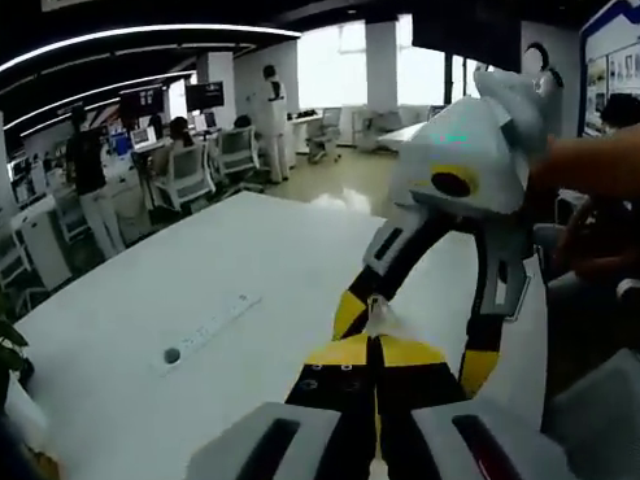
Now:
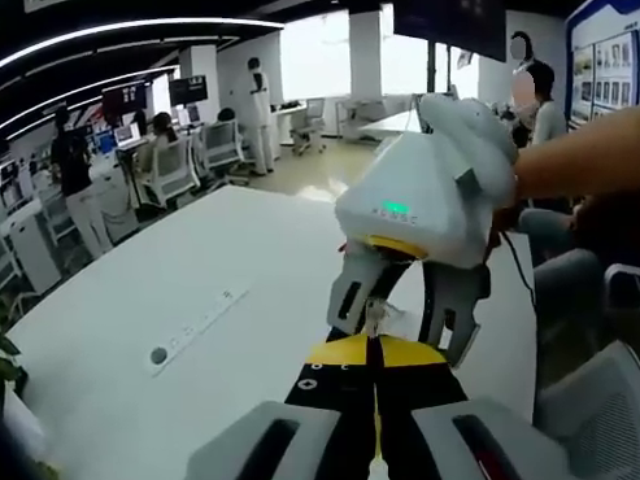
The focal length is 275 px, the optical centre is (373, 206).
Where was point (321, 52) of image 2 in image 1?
[337, 62]
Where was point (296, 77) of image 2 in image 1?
[312, 86]
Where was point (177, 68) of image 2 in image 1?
[194, 73]
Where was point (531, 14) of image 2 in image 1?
[546, 26]
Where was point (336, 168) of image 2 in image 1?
[351, 177]
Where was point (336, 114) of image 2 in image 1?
[352, 124]
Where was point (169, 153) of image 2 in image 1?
[185, 157]
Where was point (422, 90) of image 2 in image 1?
[439, 102]
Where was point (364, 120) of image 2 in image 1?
[379, 130]
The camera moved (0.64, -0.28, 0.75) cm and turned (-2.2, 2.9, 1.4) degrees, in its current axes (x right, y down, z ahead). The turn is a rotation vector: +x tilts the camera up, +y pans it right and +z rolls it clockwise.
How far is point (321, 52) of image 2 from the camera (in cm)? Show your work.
In image 1: (337, 62)
Lens distortion: too large to triangulate
Depth by eye ≈ 475.2 cm
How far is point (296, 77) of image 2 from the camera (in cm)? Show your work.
In image 1: (312, 86)
Lens distortion: too large to triangulate
Depth by eye ≈ 512.3 cm
